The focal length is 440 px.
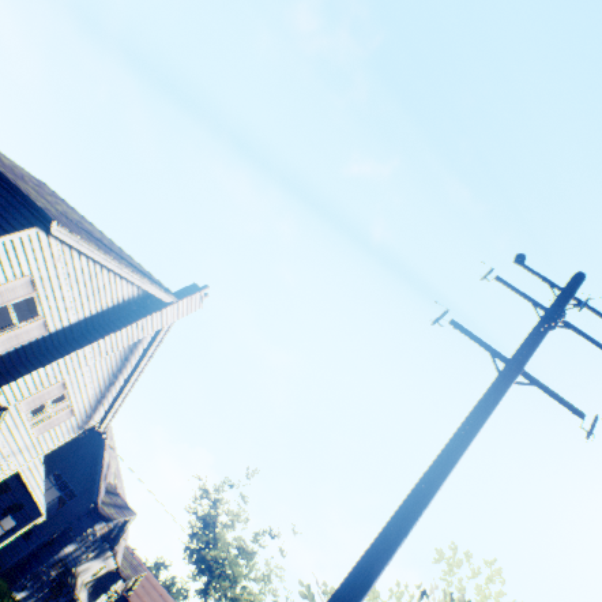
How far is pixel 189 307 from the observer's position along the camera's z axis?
737 inches

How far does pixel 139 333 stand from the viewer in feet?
56.2

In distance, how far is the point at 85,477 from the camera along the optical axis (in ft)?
102

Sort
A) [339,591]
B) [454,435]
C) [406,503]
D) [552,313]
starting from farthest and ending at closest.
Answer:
1. [552,313]
2. [454,435]
3. [406,503]
4. [339,591]

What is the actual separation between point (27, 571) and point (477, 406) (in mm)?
33860

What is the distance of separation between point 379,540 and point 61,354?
14.5m

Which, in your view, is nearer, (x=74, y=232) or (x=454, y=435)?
(x=454, y=435)

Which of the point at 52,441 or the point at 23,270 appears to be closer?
the point at 23,270

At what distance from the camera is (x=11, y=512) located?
28381mm

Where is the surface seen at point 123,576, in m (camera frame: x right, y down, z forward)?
(-17.08, 26.61, 38.90)

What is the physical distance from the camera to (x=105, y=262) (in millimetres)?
14307

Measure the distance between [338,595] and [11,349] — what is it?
1433 centimetres

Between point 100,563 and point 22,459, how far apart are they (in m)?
26.7

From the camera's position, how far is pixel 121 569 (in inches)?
1556

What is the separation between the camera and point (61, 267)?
1368cm

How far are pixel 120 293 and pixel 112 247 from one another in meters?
2.84

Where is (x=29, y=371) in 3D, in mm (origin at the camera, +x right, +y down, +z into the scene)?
(-8884, 2395, 14143)

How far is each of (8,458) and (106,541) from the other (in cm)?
2087

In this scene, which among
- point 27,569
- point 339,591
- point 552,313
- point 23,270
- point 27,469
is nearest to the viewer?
point 339,591

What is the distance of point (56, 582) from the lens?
105ft

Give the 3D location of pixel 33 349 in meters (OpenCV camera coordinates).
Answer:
(-8.87, 1.71, 14.43)

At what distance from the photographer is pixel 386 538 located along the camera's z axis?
11.2ft

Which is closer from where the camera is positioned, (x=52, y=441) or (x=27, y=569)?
(x=52, y=441)
